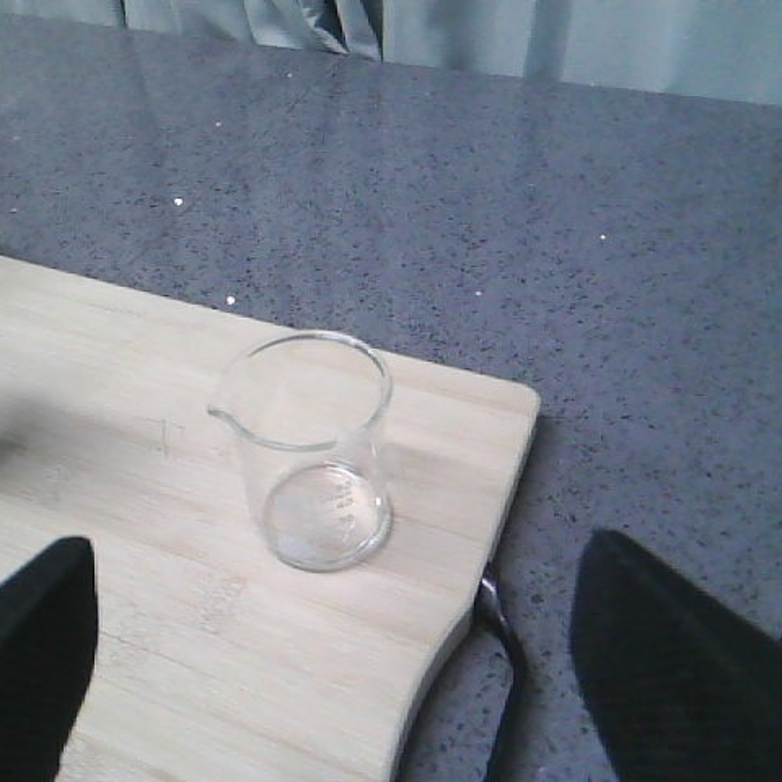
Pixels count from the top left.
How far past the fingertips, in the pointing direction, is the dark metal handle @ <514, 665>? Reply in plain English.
In the pointing direction, the distance still to close between the jaws and the dark metal handle @ <514, 665> is 92 mm.
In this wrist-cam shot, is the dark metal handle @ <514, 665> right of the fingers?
yes
